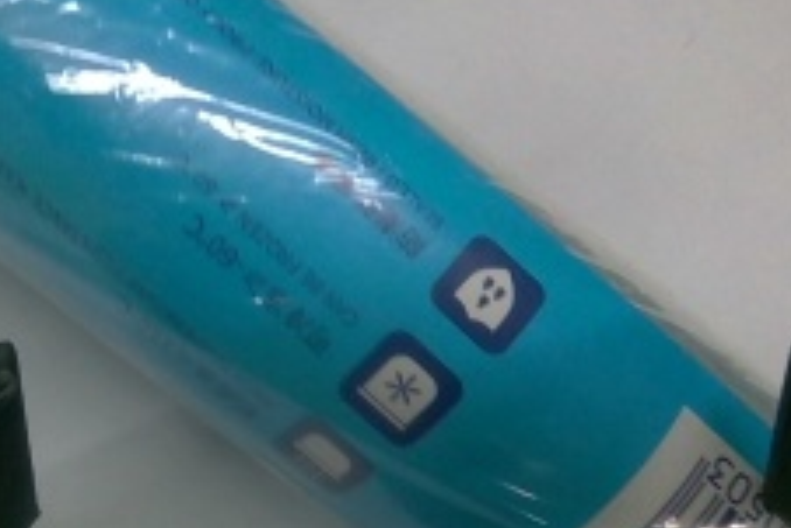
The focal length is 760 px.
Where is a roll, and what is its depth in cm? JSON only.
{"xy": [281, 250], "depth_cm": 9.3}
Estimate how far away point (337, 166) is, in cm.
9.4
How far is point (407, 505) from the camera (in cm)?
10.3
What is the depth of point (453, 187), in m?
0.098
